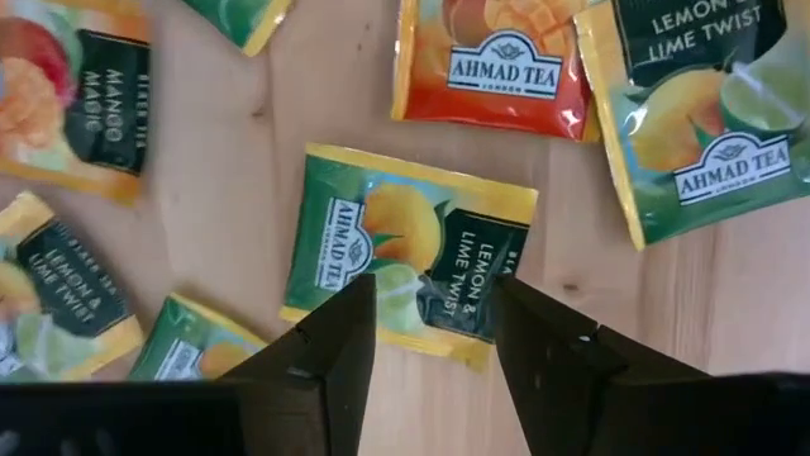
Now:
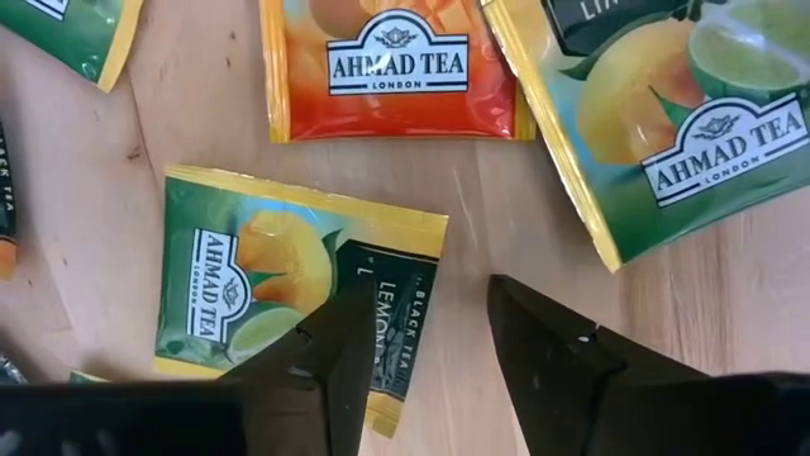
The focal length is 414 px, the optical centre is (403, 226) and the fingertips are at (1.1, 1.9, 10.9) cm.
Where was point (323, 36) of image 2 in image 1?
[450, 40]
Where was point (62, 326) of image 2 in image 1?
[160, 255]
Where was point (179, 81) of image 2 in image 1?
[313, 57]
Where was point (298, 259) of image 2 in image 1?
[413, 223]
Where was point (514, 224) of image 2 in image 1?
[567, 207]
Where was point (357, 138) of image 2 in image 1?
[462, 125]
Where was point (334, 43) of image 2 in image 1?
[458, 48]
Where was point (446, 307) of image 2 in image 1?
[528, 266]
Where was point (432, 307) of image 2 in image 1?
[522, 264]
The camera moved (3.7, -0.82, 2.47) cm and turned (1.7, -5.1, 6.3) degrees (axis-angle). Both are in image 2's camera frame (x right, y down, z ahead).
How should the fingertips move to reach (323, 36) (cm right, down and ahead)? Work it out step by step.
Same point in image 1: (450, 40)
Lens distortion: small
With the camera's turn undone = (450, 40) rotated by (-1.7, 5.1, -6.3) degrees = (467, 46)
Disparity in x = 467 − 323 = 144 px
Pixels from centre = 467 − 403 = 64 px
Depth = (focal length × move right − pixels from centre × move ahead) / disparity = (414 × 3.7 − 64 × 2.47) / 144 = (1531.8 − 158.08) / 144 = 1373.72 / 144 = 9.5 cm
Right of the camera = (x − centre x) × depth / focal length = (323 − 403) × 9.5 / 414 = -1.8 cm
Down from the camera = (y − centre y) × depth / focal length = (36 − 226) × 9.5 / 414 = -4.4 cm
From the fingertips = (right, down, depth) − fingertips = (-1.8, -4.4, 9.5) − (1.1, 1.9, 10.9) = (-2.9, -6.3, -1.4) cm
Would the fingertips close on that exact spot? no
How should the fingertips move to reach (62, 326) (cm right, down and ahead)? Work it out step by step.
Same point in image 1: (160, 255)
Lens distortion: small
With the camera's turn undone = (160, 255) rotated by (-1.7, 5.1, -6.3) degrees = (211, 289)
Disparity in x = 211 − 62 = 149 px
Pixels from centre = 211 − 403 = -192 px
Depth = (focal length × move right − pixels from centre × move ahead) / disparity = (414 × 3.7 − (-192) × 2.47) / 149 = (1531.8 − (-474.24)) / 149 = 2006.04 / 149 = 13.5 cm
Right of the camera ≈ -11.3 cm
Down from the camera ≈ 3.3 cm
From the fingertips = (right, down, depth) − fingertips = (-11.3, 3.3, 13.5) − (1.1, 1.9, 10.9) = (-12.4, 1.4, 2.6) cm
Would the fingertips close on that exact spot? no
